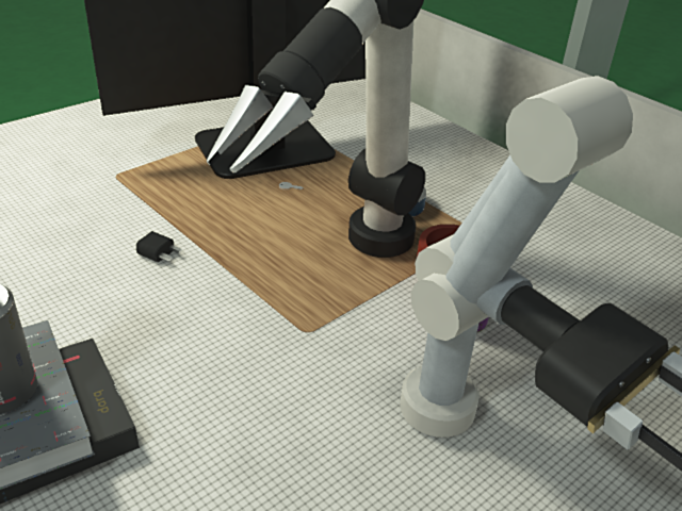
excess range of the charger at (156,247) relative to the spot at (612,99) = 471 mm
depth to the monitor at (205,65) = 1165 mm
the spot at (489,333) depth (from camera) = 942 mm
